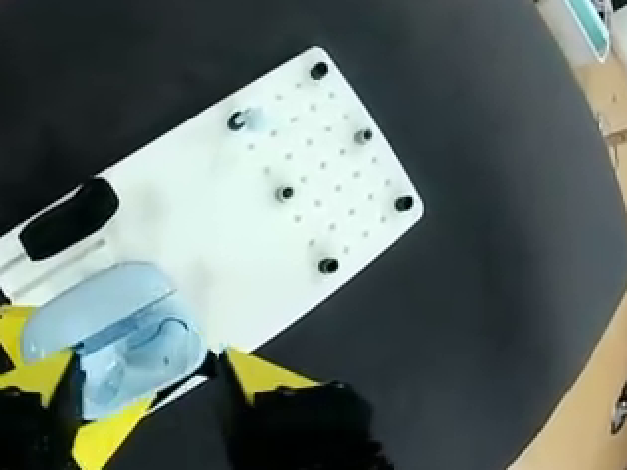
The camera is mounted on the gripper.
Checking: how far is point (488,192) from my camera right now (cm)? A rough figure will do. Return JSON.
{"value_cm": 38}
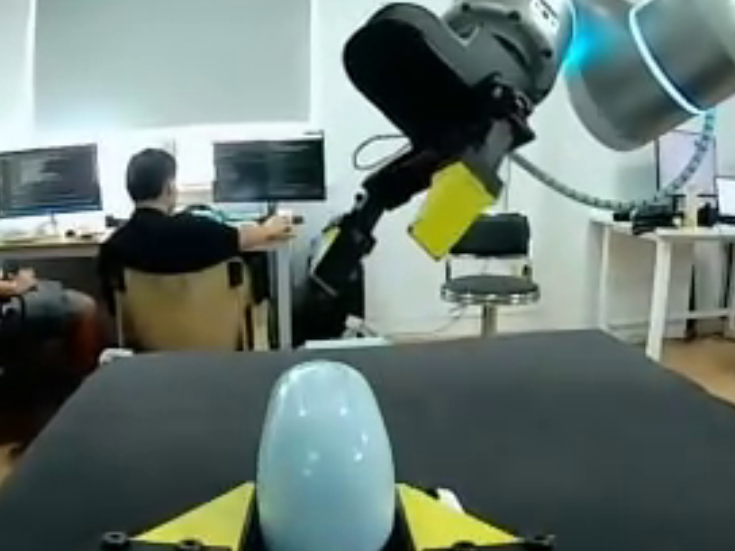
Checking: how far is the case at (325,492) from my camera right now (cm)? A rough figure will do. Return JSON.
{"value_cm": 9}
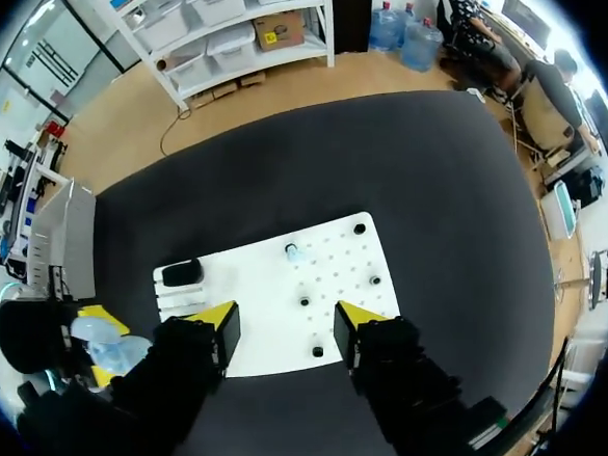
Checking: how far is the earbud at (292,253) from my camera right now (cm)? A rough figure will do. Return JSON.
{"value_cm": 24}
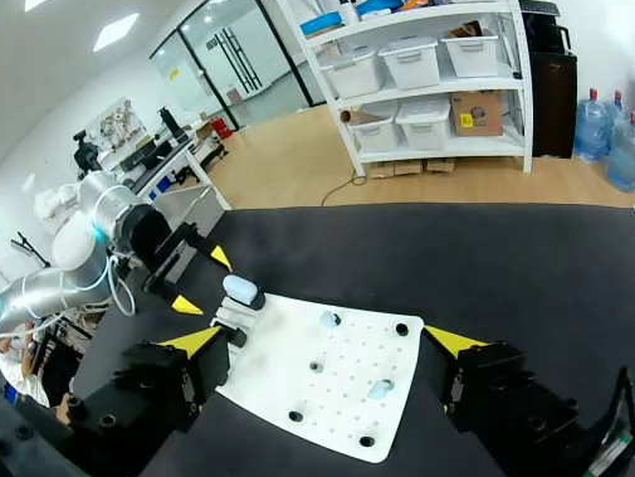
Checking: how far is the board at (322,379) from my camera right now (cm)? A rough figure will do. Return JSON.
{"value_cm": 25}
